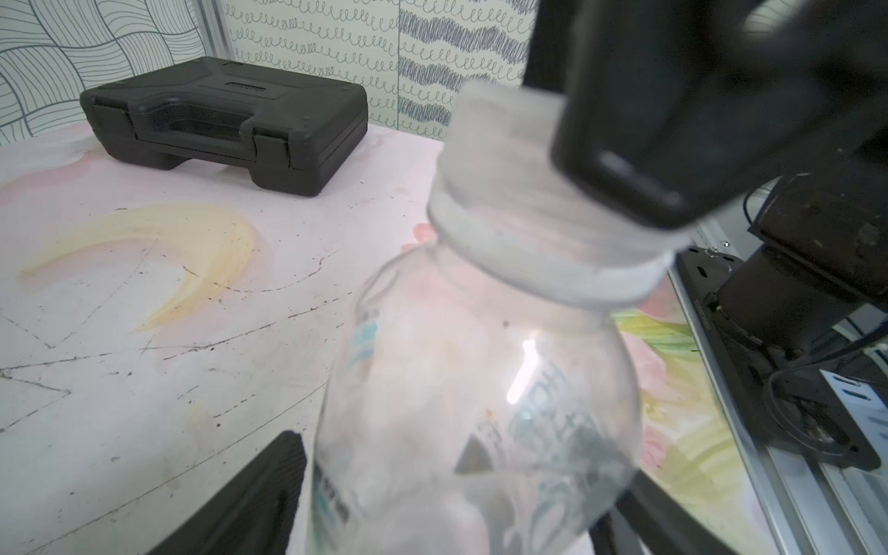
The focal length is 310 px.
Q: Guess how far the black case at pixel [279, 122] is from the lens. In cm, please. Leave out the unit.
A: 30
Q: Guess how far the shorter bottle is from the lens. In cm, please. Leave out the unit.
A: 6
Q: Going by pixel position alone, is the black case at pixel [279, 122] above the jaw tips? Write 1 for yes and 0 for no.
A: 1
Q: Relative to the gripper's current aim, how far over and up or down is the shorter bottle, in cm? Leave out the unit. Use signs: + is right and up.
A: +1, +3
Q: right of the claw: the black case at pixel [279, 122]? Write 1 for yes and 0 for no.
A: 0
